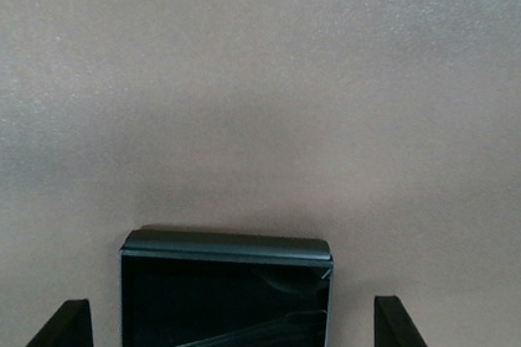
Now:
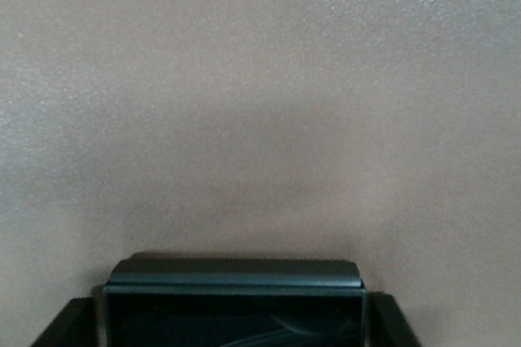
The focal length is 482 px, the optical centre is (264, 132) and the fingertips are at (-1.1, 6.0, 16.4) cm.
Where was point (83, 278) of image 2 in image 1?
[99, 244]
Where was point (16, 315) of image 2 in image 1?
[40, 273]
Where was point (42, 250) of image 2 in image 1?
[65, 219]
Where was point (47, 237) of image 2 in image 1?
[70, 208]
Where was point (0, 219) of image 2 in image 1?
[31, 191]
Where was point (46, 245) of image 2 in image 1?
[69, 215]
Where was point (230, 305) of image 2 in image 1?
[223, 270]
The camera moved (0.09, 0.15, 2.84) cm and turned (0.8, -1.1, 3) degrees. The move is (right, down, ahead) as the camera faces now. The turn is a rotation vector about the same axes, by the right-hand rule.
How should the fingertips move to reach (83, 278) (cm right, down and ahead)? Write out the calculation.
Same point in image 1: (99, 244)
Lens distortion: small
Without the rotation = (99, 244) rotated by (-0.8, 1.1, -3) degrees = (115, 259)
Disparity in x = 115 - 83 = 32 px
Pixels from centre = 115 - 264 = -149 px
Depth = (focal length · move right - pixels from centre · move ahead) / disparity = (482 · 0.09 - (-149) · 2.84) / 32 = (43.38 - (-423.16)) / 32 = 466.54 / 32 = 14.6 cm
Right of the camera = (x - centre x) · depth / focal length = (83 - 264) · 14.6 / 482 = -5.5 cm
Down from the camera = (y - centre y) · depth / focal length = (278 - 132) · 14.6 / 482 = 4.4 cm
Offset = (right, down, depth) - fingertips = (-5.5, 4.4, 14.6) - (-1.1, 6.0, 16.4) = (-4.4, -1.6, -1.8) cm
Between the fingers? maybe
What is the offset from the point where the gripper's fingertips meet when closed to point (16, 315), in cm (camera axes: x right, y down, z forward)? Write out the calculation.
Same point in image 1: (40, 273)
Lens distortion: small
Without the rotation = (40, 273) rotated by (-0.8, 1.1, -3) degrees = (58, 290)
Disparity in x = 58 - 16 = 42 px
Pixels from centre = 58 - 264 = -206 px
Depth = (focal length · move right - pixels from centre · move ahead) / disparity = (482 · 0.09 - (-206) · 2.84) / 42 = (43.38 - (-585.04)) / 42 = 628.42 / 42 = 15.0 cm
Right of the camera = (x - centre x) · depth / focal length = (16 - 264) · 15.0 / 482 = -7.7 cm
Down from the camera = (y - centre y) · depth / focal length = (315 - 132) · 15.0 / 482 = 5.7 cm
Offset = (right, down, depth) - fingertips = (-7.7, 5.7, 15.0) - (-1.1, 6.0, 16.4) = (-6.6, -0.3, -1.4) cm
Between the fingers? no
